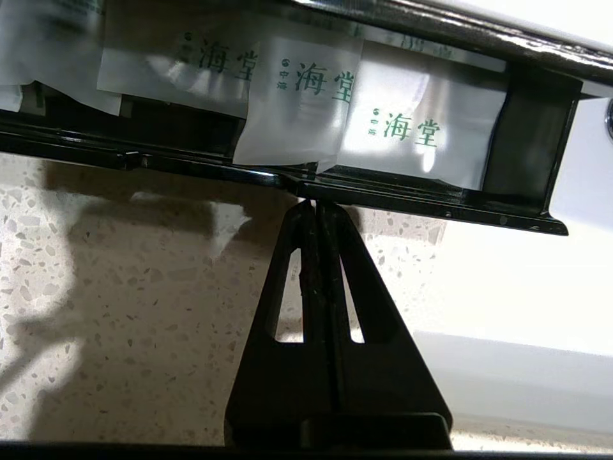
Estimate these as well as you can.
i need the depth for the point at (123, 204)
Report lengths in centimeters. -> Somewhere near 15.1 cm.
How far from the camera would you say the point at (481, 110) is, in centimeters? -> It's roughly 14.4 cm from the lens.
depth from camera for the point at (394, 281)
Report lengths in centimeters. -> I'd estimate 18.5 cm.
depth from camera for the point at (96, 195)
Report lengths in centimeters. -> It's roughly 14.8 cm from the lens.
the depth at the point at (80, 314), in centimeters? -> It's roughly 15.4 cm from the lens.
camera to the point at (173, 305) distance pls
Report lengths in centimeters. -> I'd say 16.3 cm.
Is the point at (497, 88) out past 20 cm from the camera? -> no
